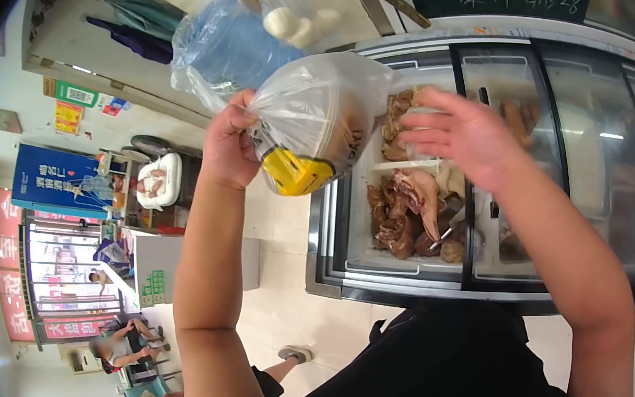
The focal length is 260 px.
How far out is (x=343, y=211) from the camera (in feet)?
2.398

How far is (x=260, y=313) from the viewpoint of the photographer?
1.829 metres

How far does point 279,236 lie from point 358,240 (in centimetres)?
103.4

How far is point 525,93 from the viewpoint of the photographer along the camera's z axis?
22.78 inches

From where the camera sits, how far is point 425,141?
29.7 centimetres

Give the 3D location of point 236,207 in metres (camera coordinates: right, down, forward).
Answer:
(-0.103, 0.011, 0.316)

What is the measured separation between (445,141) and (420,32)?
579 millimetres

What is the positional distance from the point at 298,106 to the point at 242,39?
1.494 ft

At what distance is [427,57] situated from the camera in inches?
26.11

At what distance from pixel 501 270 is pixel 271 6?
34.06 inches

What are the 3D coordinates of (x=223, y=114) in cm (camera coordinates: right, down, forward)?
(-9.9, -8.7, 24.6)

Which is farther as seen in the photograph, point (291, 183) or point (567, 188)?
point (567, 188)

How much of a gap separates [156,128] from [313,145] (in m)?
1.689

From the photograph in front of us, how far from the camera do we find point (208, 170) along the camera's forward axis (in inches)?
10.69

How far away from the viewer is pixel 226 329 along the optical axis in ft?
1.107

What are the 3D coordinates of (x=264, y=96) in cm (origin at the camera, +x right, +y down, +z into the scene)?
(-5.5, -10.3, 24.4)

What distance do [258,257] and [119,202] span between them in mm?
1659

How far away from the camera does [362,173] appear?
32.39 inches

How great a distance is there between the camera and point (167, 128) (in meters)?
1.416
